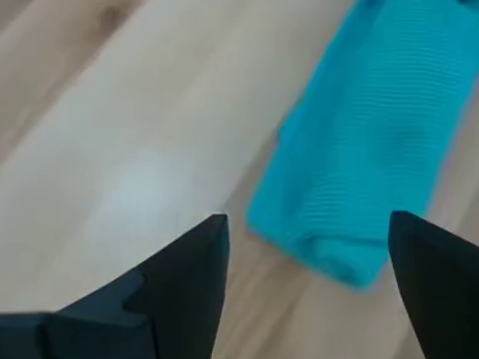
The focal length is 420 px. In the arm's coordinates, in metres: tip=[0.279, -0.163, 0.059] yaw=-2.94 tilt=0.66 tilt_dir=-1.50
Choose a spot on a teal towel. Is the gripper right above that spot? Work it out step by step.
Teal towel: at (369, 129)
Going straight down, the gripper lands at: (277, 252)
Offset right in the picture ~ 0.035 m
Offset up in the picture ~ 0.047 m
Picture right, in the arm's axes = (cos(yaw), sin(yaw)) = (cos(-2.94), sin(-2.94)) = (-0.980, -0.200)
Picture up, in the arm's axes = (-sin(yaw), cos(yaw)) = (0.200, -0.980)
Move = offset right * picture right + offset up * picture up = 0.035 * (-0.980, -0.200) + 0.047 * (0.200, -0.980) = (-0.025, -0.053) m
Target = tip + move = (0.279, -0.163) + (-0.025, -0.053) = (0.254, -0.216) m
Distance to move = sqrt((-0.025)**2 + (-0.053)**2) = 0.059 m
Lined up (within 0.02 m)? 0.059 >= 0.02, so no
